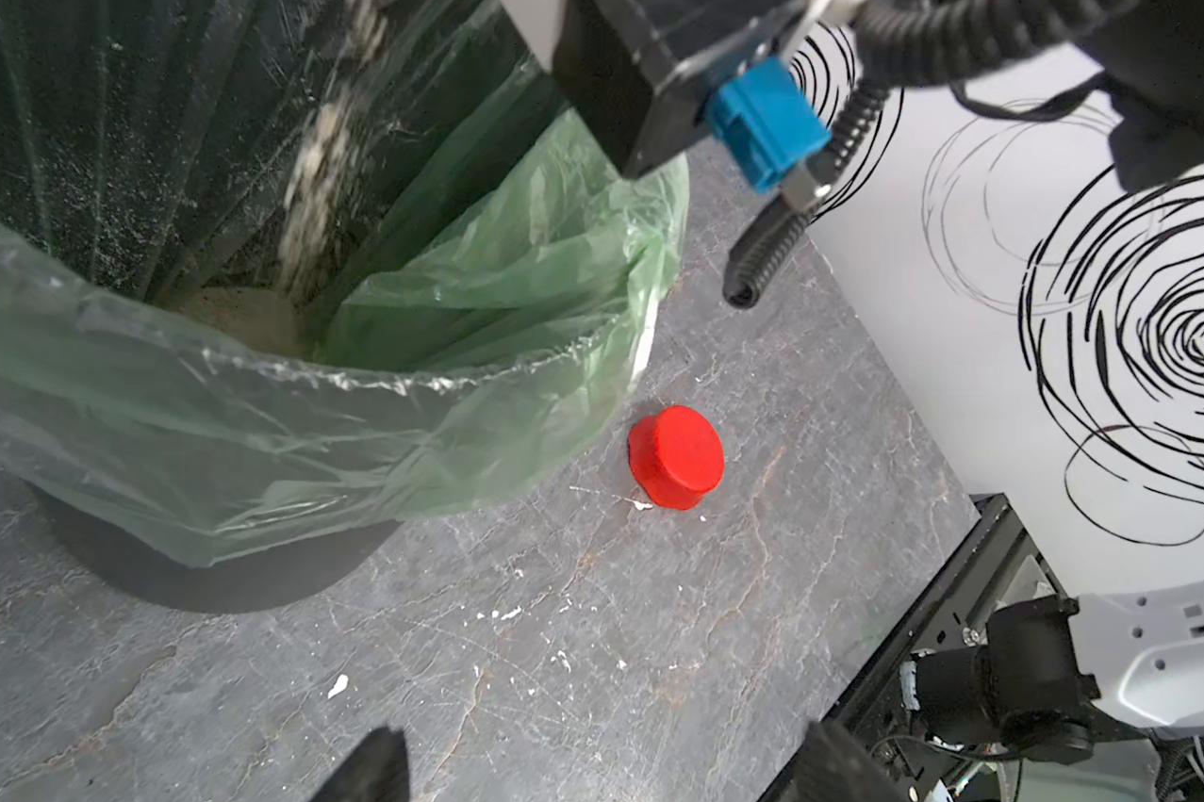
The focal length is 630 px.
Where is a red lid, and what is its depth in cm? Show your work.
Location: (673, 446)
Endpoints: (635, 479), (719, 437)
Size in the image = √((719 - 635)² + (479 - 437)²) = 94 px
Real size ≈ 7.2 cm
Distance from the camera = focal length × real size / size in the image = 630 × 7.2 / 94 = 48.3 cm
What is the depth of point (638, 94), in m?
0.09
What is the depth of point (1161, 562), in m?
0.64
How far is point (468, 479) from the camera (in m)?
0.17
